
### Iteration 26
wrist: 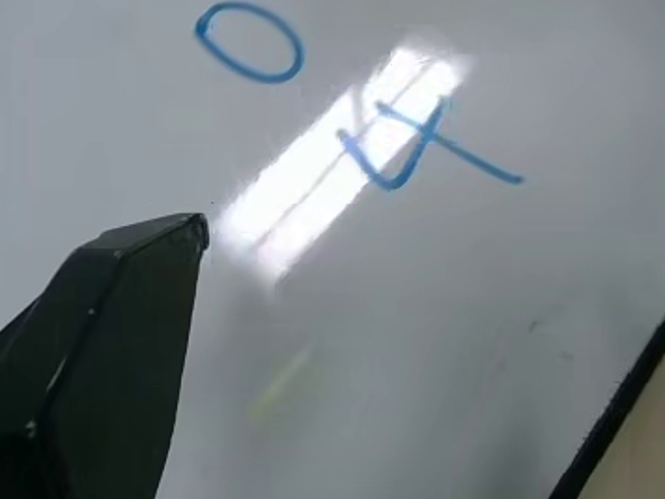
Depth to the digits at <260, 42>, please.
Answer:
I'd say 169 millimetres.

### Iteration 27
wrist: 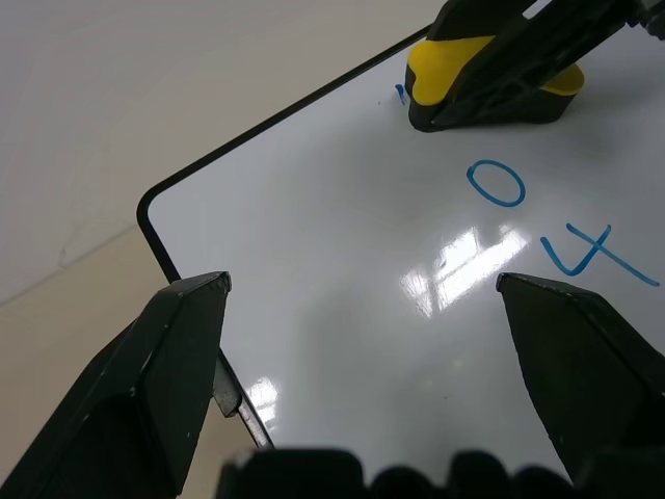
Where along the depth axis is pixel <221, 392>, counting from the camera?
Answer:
Looks like 151 millimetres.
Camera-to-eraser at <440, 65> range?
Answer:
Estimated at 171 millimetres.

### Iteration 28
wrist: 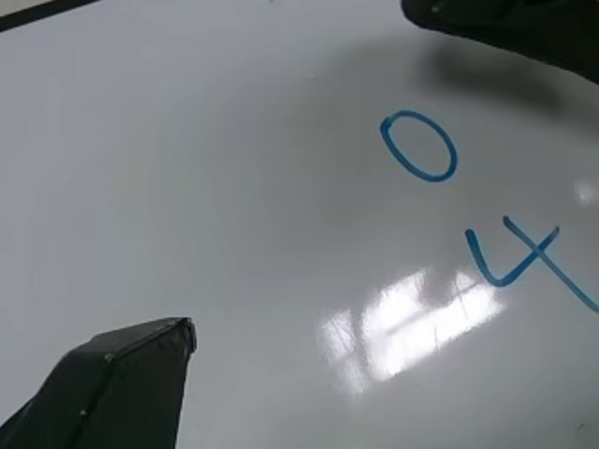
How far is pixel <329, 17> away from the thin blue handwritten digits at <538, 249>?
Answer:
Looks like 96 millimetres.
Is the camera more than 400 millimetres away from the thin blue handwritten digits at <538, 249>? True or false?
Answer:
false
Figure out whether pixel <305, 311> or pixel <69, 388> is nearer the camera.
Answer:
Pixel <69, 388> is closer to the camera.

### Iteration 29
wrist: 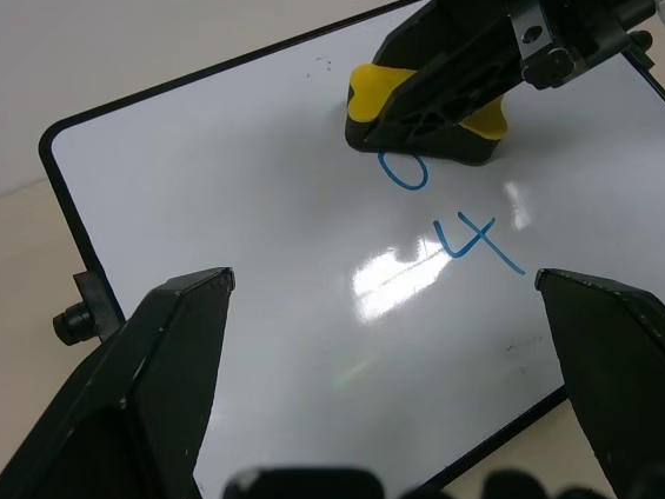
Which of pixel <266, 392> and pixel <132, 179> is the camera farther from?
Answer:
Probably pixel <132, 179>.
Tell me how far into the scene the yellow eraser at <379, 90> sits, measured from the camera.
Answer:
It's roughly 198 millimetres from the lens.
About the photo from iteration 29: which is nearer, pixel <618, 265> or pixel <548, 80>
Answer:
It's pixel <548, 80>.

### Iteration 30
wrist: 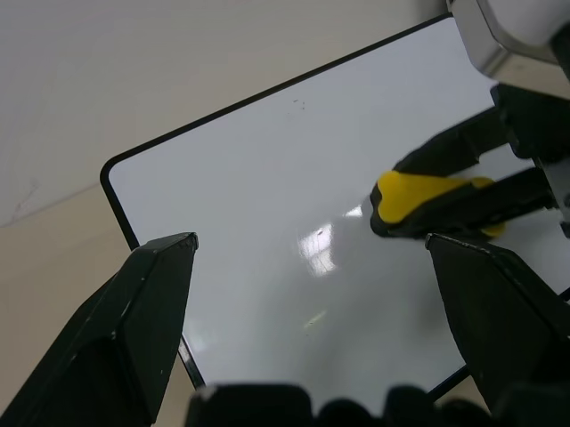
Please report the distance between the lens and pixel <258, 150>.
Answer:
Depth: 220 millimetres.
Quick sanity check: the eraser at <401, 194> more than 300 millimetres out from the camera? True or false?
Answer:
false
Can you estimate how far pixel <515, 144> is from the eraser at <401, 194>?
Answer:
About 56 millimetres, straight-line.
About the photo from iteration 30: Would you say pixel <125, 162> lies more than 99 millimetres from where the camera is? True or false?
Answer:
true
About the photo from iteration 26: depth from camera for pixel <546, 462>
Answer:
Approximately 149 millimetres.
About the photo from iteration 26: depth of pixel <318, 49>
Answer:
I'd say 171 millimetres.
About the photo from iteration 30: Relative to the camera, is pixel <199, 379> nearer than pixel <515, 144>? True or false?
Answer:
false
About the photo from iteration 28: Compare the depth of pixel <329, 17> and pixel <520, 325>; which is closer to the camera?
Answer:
Pixel <520, 325> is closer to the camera.
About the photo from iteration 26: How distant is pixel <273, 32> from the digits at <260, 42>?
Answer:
Straight line: 4 millimetres.
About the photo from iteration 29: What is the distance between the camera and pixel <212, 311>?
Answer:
Its depth is about 92 millimetres.
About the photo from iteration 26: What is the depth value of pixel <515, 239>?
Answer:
About 163 millimetres.
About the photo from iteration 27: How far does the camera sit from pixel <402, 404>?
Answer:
145 millimetres or so.
